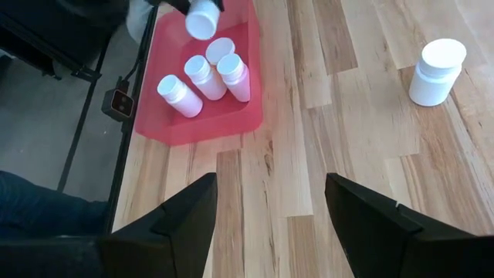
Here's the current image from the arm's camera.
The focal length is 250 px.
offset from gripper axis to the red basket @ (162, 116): 16.9 cm left; 6.2 cm down
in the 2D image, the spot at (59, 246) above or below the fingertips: below
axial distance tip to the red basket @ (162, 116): 33.0 cm
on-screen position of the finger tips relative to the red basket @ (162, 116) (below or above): below
